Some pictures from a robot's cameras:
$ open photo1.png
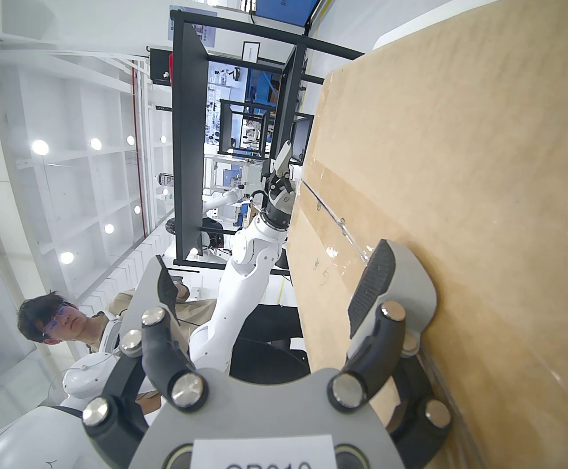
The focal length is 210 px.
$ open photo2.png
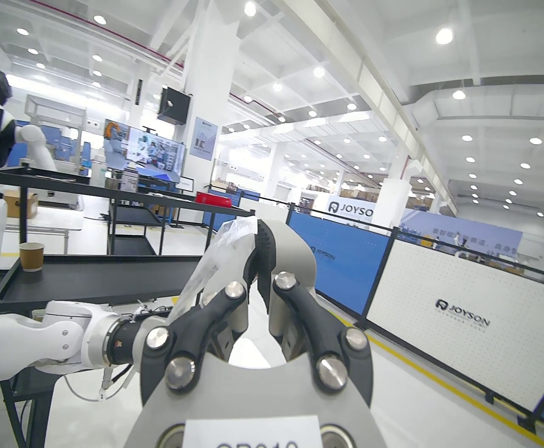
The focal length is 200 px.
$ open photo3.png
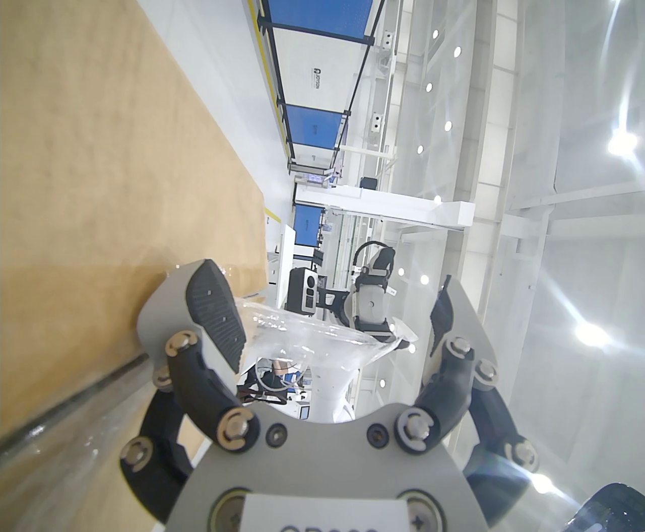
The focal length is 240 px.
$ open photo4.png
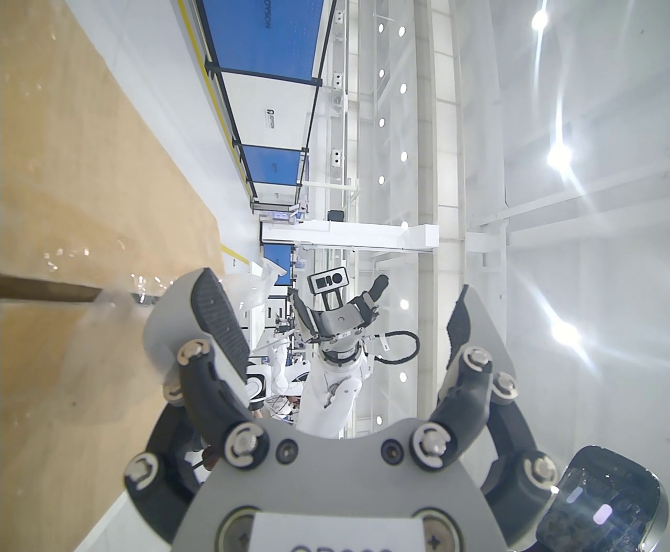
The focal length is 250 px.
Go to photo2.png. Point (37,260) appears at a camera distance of 66.0 centimeters.
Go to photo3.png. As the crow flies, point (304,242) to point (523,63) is 623.2 centimeters.
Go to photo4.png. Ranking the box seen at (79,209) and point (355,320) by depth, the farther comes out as point (355,320).
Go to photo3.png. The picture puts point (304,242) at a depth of 693.1 centimeters.
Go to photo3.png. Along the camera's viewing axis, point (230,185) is 16.9 centimeters out.
